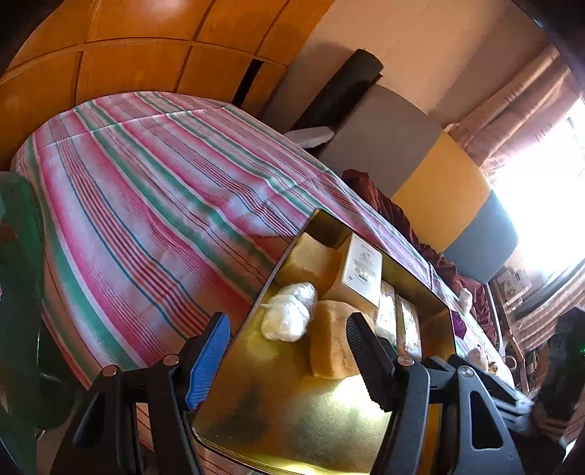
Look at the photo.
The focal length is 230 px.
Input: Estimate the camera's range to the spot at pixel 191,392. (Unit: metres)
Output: 0.062 m or so.
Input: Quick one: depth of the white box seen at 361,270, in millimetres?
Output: I'd estimate 235 mm.
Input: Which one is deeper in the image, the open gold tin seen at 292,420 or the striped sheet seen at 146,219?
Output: The striped sheet is the more distant one.
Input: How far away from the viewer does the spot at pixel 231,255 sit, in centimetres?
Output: The camera is 23.1 cm from the spot at pixel 231,255.
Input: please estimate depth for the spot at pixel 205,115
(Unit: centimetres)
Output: I'd estimate 42.3 cm.
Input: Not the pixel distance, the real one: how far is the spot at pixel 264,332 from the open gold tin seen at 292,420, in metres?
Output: I get 0.083 m.
